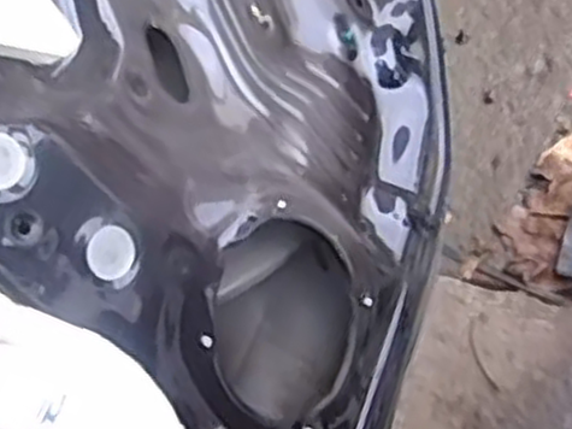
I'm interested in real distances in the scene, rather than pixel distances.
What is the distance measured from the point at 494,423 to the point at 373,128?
289 millimetres

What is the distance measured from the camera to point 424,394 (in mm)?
829

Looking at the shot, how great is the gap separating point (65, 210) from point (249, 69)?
0.249 metres

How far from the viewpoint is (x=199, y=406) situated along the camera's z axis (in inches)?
21.89

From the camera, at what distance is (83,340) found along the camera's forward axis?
0.465m

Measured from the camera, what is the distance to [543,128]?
1.022 metres

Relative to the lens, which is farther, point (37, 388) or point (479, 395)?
point (479, 395)

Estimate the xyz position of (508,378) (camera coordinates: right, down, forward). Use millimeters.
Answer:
(208, 153, 821)

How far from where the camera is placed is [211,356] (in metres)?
0.565

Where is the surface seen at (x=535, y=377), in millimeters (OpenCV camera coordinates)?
(233, 153, 820)

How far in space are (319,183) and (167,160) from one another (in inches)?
6.31

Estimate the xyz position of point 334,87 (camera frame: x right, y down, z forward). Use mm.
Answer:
(43, -110, 782)

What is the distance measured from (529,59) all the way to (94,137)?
719 mm

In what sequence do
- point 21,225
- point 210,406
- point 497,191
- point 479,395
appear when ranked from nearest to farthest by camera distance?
point 21,225
point 210,406
point 479,395
point 497,191

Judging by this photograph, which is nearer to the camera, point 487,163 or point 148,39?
point 148,39

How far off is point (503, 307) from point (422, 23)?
29.1 cm

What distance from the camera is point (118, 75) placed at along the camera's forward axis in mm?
574

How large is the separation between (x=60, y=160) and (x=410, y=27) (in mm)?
458

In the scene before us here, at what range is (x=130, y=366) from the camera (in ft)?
1.559

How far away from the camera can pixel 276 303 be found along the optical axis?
29.23 inches

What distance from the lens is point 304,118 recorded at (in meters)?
0.733

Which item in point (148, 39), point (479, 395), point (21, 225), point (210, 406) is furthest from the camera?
point (479, 395)
